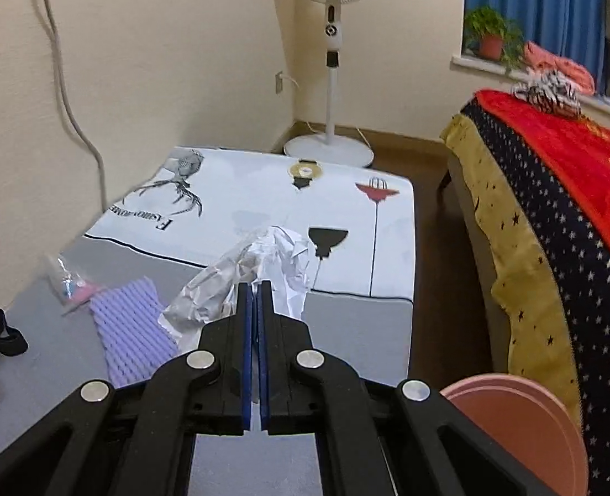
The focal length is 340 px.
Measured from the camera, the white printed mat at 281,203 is 53.9 cm away.
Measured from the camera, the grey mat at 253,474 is 22.6 cm away.
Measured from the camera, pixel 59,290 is 32.7 cm away.
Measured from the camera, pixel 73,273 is 33.9 cm away.
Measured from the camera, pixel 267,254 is 15.8 cm away.
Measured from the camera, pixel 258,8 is 90.8 cm away.
